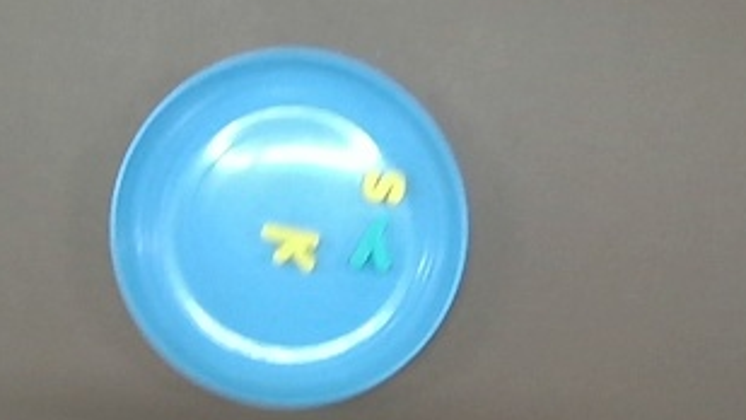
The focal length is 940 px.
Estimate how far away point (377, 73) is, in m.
0.508
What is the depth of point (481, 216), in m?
0.544
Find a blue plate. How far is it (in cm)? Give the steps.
Position in the image: (288, 220)
Edges: (289, 49), (289, 406)
Apparent size = 406 − 49 = 357 px
Physical size ≈ 19.8 cm
Distance from the camera = focal length × physical size / apparent size = 940 × 19.8 / 357 = 52.1 cm
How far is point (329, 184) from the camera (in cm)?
53.4
